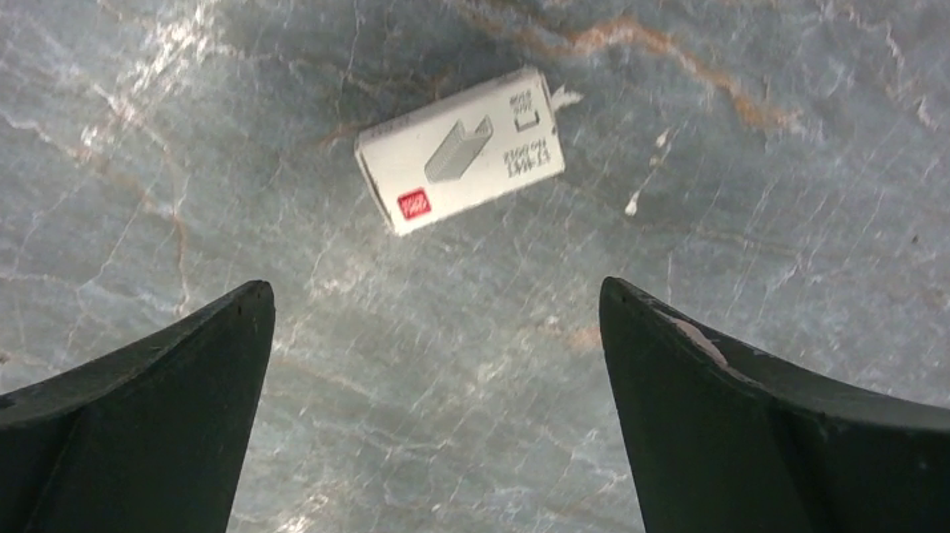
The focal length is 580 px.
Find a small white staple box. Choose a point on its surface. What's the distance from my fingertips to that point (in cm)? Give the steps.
Where the fingertips would meet: at (434, 294), depth ≈ 14.9 cm
Small white staple box: at (469, 148), depth ≈ 16.5 cm
Ahead = object depth - fingertip depth = 16.5 - 14.9 = 1.6 cm
Right of the fingertips ≈ 1.0 cm
Down from the fingertips ≈ -4.0 cm
Distance = √(ahead² + right² + down²) = √(1.6² + 1.0² + (-4.0)²) = 4.4 cm
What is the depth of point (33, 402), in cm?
7.5
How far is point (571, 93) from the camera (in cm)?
17.9
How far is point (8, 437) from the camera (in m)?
0.058
